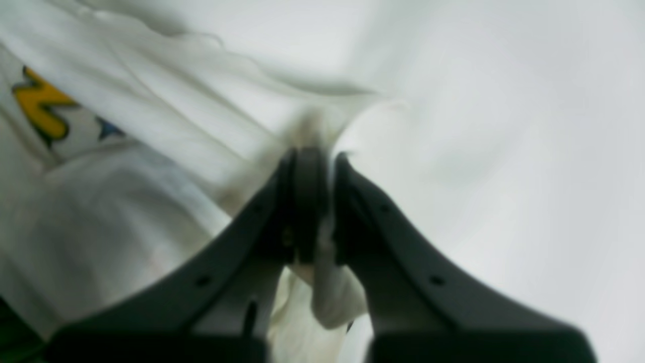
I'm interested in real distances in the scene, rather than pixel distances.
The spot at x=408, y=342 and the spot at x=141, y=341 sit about 37 millimeters from each other.
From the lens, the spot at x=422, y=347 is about 38 millimeters away.
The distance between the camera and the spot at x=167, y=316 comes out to 48 millimeters.
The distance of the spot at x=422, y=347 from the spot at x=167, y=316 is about 42 millimeters.
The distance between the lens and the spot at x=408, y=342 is 39 millimeters.
